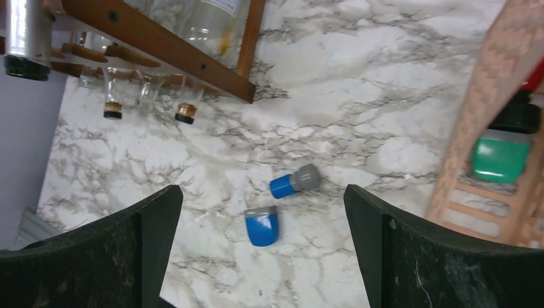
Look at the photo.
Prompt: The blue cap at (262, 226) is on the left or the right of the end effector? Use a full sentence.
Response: Measured against the claw, the blue cap at (262, 226) lies left.

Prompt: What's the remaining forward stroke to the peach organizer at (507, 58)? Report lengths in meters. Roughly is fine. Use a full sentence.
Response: In the gripper's forward direction, the gap from the tips to the peach organizer at (507, 58) measures 0.09 meters.

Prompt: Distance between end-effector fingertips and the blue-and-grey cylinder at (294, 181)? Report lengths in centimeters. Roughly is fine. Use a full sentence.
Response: The blue-and-grey cylinder at (294, 181) sits 21 centimeters from the gripper's fingertips.

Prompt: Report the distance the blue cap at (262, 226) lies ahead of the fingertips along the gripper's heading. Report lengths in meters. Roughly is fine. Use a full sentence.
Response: The approach-axis offset between the TCP and the blue cap at (262, 226) is 0.09 meters.

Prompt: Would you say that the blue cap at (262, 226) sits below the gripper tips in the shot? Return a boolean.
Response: True.

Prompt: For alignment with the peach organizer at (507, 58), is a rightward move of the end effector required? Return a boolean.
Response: true

